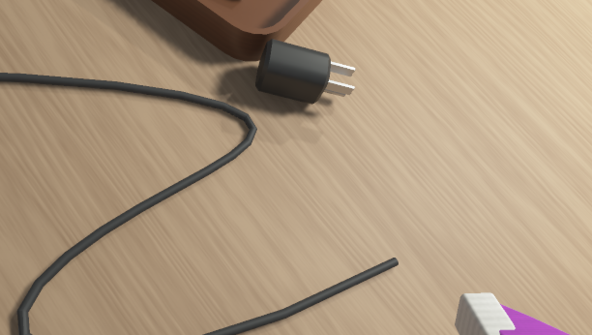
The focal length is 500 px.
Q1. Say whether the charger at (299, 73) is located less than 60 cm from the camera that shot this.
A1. yes

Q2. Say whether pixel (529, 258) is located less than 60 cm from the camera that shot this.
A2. yes

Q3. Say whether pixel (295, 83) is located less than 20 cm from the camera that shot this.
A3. no

